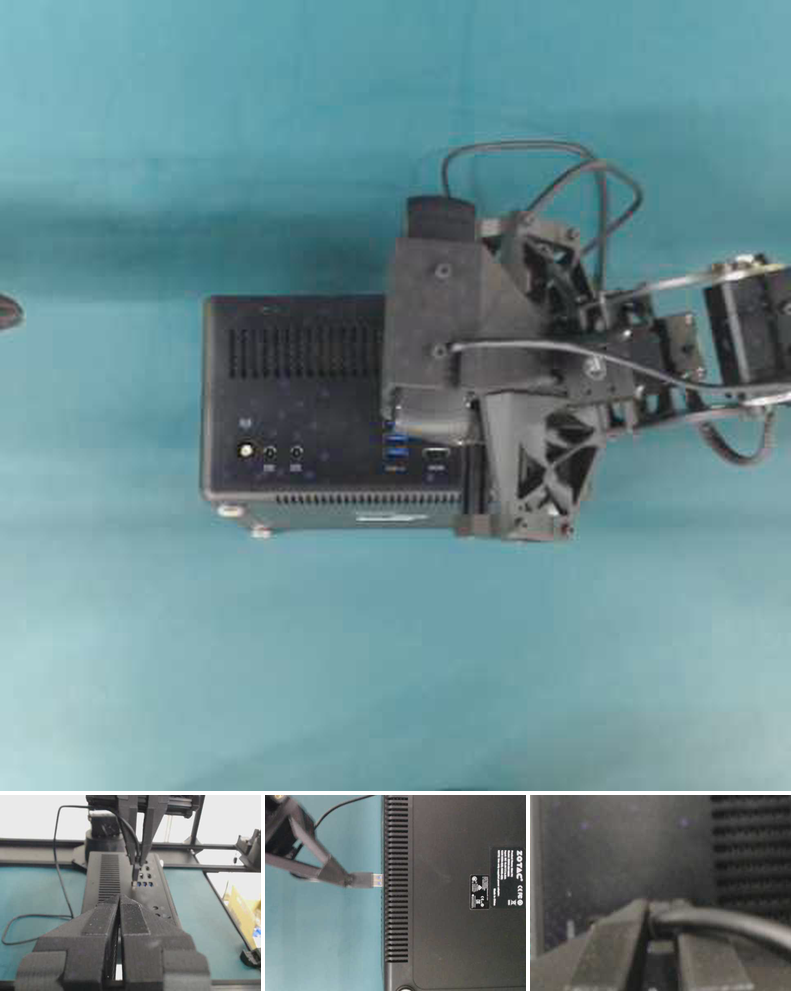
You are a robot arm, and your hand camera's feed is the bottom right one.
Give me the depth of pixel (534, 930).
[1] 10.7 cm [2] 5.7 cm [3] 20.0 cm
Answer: 3
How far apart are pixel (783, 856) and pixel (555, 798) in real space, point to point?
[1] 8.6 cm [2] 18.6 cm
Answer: 1
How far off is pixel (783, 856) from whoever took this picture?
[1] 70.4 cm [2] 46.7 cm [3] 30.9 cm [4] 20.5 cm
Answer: 4
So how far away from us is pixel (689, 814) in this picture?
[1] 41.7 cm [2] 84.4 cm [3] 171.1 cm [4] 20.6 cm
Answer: 4
